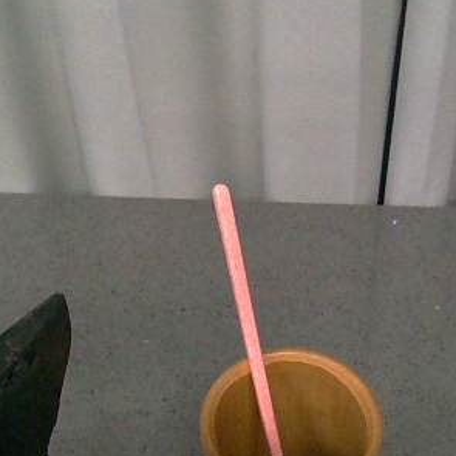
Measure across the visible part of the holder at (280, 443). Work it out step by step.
Real span ≈ 7.6 cm
Opposite edges: (203, 443), (381, 443)
Span in pixels = 381 - 203 = 178 px
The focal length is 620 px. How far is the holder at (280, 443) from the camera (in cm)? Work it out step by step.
Depth = focal length · real span / span in pixels = 620 · 7.6 / 178 = 26.5 cm
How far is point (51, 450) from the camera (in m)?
0.406
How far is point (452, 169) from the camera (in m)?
0.661
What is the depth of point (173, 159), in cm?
64.9
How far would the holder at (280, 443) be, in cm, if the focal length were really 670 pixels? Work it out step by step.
Depth = focal length · real span / span in pixels = 670 · 7.6 / 178 = 28.6 cm
